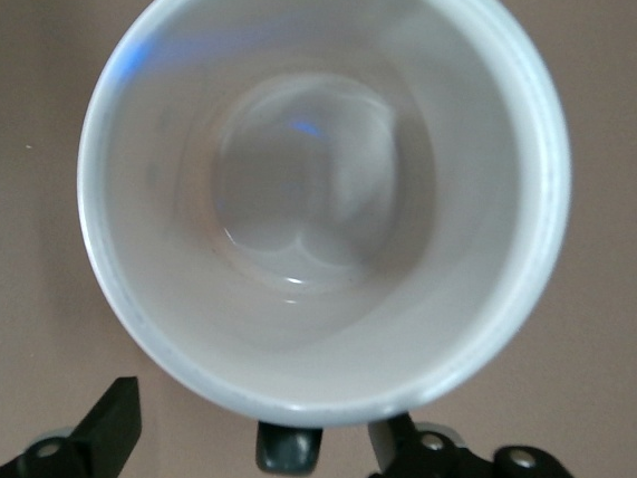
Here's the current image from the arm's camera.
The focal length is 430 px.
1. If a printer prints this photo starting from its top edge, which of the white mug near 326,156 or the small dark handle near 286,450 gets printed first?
The white mug
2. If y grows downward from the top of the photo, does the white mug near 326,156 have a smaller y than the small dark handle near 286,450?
Yes
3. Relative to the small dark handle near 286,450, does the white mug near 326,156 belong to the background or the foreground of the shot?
The background
